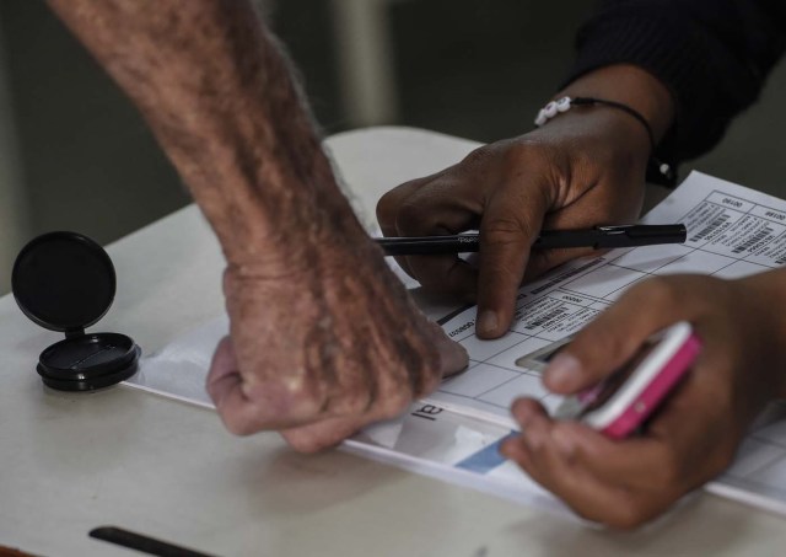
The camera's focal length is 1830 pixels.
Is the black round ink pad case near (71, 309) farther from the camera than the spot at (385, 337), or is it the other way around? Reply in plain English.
Of the black round ink pad case near (71, 309) and the spot at (385, 337), the one with the larger depth is the black round ink pad case near (71, 309).
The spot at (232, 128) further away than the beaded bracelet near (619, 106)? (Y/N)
N
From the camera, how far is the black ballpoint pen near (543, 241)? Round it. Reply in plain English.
The camera sees the black ballpoint pen near (543, 241) at a depth of 78 centimeters.
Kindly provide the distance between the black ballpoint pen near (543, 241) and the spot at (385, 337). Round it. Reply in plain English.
The black ballpoint pen near (543, 241) and the spot at (385, 337) sit about 15 centimeters from each other.
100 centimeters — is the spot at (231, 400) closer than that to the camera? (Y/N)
Y
